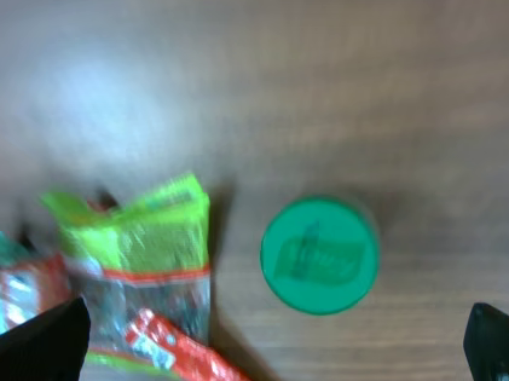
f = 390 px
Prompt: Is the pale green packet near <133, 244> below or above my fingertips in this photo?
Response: above

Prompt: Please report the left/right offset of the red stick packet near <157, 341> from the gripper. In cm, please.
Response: left: 9.1

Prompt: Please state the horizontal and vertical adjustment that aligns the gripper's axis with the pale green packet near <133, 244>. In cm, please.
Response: left: 10.7 / down: 9.5

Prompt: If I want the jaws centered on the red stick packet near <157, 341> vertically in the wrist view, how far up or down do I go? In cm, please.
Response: down: 16.5

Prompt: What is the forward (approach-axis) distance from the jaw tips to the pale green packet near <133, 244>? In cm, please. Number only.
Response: 17.1

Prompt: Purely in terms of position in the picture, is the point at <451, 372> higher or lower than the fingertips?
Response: lower

